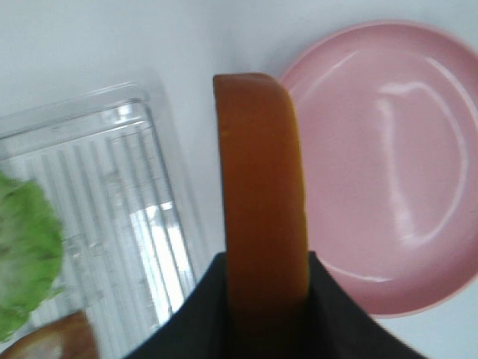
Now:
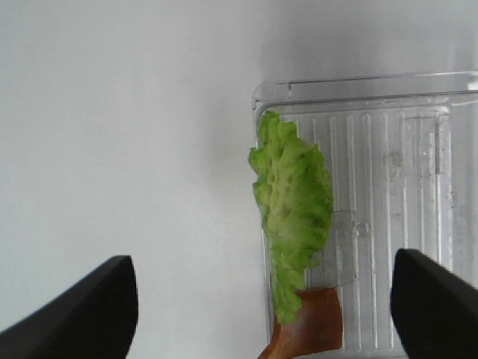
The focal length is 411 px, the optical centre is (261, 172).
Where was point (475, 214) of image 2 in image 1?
[198, 209]
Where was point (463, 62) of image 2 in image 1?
[150, 82]
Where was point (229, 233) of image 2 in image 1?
out of view
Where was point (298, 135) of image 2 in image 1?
[13, 176]
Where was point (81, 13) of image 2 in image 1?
out of view
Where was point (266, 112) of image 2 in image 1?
out of view
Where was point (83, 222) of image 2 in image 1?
out of view
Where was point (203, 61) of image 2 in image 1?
out of view
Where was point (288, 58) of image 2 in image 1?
out of view
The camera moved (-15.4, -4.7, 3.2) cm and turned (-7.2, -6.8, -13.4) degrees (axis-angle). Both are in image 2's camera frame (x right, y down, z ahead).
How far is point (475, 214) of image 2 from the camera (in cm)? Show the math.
Match in image 1: (198, 209)
Lens distortion: small
Without the rotation = (198, 209) rotated by (7.2, 6.8, 13.4) degrees = (246, 148)
Disparity in x = 246 - 475 = -229 px
Pixels from centre = 246 - 261 = -15 px
Depth = (focal length × move right - pixels from centre × move ahead) / disparity = (411 × (-15.4) - (-15) × 3.2) / (-229) = (-6329.4 - (-48)) / (-229) = -6281.4 / (-229) = 27.4 cm
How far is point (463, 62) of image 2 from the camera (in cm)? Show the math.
Match in image 1: (150, 82)
Lens distortion: small
Without the rotation = (150, 82) rotated by (7.2, 6.8, 13.4) degrees = (227, 11)
Disparity in x = 227 - 463 = -236 px
Pixels from centre = 227 - 261 = -34 px
Depth = (focal length × move right - pixels from centre × move ahead) / disparity = (411 × (-15.4) - (-34) × 3.2) / (-236) = (-6329.4 - (-108.8)) / (-236) = -6220.6 / (-236) = 26.4 cm
